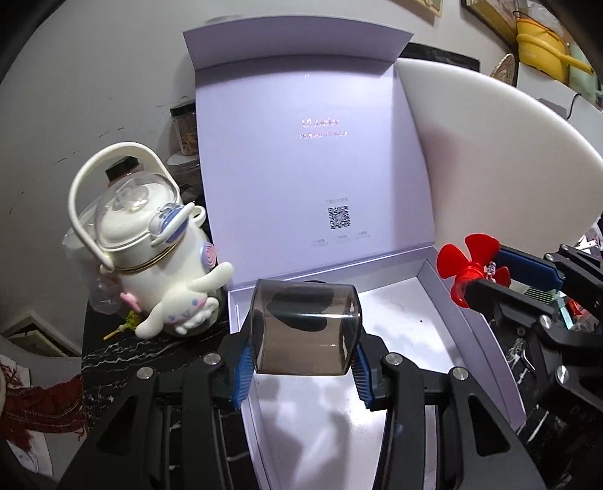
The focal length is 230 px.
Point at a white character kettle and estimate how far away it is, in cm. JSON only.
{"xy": [149, 242], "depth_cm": 13.2}
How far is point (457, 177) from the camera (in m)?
0.183
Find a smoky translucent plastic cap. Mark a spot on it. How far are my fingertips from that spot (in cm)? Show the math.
Where the fingertips would meet: pixel (300, 315), depth ~ 13.1 cm
Smoky translucent plastic cap: pixel (306, 327), depth ~ 8.4 cm
Forward = object depth - fingertip depth = 8.4 - 13.1 = -4.7 cm
Right of the fingertips ~ 0.3 cm
Down from the fingertips ~ -0.8 cm
Total distance = sqrt(forward**2 + right**2 + down**2) = sqrt((-4.7)**2 + 0.3**2 + (-0.8)**2) = 4.8 cm
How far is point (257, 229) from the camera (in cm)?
19.3
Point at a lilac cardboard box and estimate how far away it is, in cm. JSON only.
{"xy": [317, 182], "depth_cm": 19.5}
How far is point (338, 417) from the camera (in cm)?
16.7
